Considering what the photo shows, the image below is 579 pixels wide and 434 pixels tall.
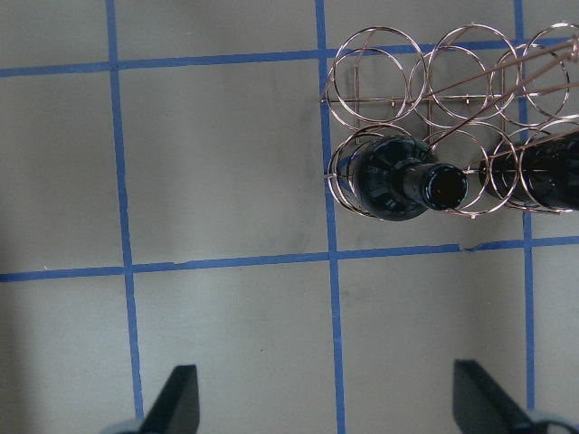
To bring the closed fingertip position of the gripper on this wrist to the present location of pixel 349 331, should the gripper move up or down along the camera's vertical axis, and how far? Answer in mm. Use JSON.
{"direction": "down", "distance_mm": 82}

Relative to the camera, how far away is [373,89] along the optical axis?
1.611 ft

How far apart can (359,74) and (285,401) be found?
402mm

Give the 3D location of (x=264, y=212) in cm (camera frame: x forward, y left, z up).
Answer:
(49.5, 3.6, 0.3)

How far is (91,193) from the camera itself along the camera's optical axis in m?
0.49

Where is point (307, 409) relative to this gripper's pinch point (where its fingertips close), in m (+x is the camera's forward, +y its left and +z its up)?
(0.350, -0.004, -0.178)

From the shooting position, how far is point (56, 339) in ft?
1.63

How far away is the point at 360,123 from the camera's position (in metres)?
0.49

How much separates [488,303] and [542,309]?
69mm

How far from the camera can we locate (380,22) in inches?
19.18

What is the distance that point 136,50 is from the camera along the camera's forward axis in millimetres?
481

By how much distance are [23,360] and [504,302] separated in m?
0.58

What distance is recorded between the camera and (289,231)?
497mm

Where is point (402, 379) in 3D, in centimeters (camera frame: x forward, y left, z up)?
(51.1, -13.1, -20.2)

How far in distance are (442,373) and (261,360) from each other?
0.22m

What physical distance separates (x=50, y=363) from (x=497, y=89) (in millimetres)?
625

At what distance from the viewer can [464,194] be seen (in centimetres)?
24.5

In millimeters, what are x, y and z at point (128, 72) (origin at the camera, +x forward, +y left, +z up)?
(482, 192, 164)

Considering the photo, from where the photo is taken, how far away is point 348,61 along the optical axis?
48.9 cm

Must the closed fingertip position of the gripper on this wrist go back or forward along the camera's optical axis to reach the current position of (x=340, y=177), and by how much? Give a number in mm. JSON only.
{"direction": "forward", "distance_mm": 267}

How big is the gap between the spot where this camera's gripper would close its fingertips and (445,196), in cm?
13.5

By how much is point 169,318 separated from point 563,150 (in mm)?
442
